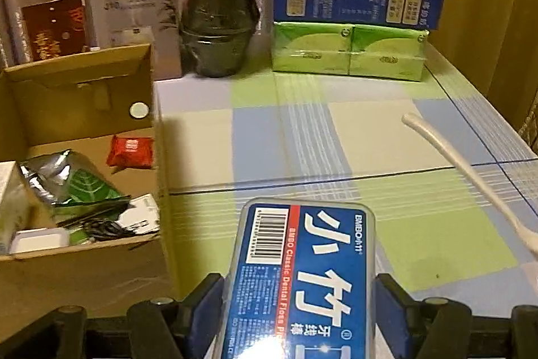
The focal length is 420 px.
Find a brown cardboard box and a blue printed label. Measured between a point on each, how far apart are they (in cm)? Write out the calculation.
Brown cardboard box: pixel (72, 102), depth ≈ 50.0 cm
Blue printed label: pixel (298, 314), depth ≈ 13.4 cm
Gap in the image plane ≈ 34.0 cm
Depth gap = 50.0 - 13.4 = 36.6 cm
Total distance = √(gap in the image plane² + depth gap²) = √(34.0² + 36.6²) = 50.0 cm
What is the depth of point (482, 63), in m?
1.006
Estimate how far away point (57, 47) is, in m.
0.576
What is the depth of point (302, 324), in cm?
13.1
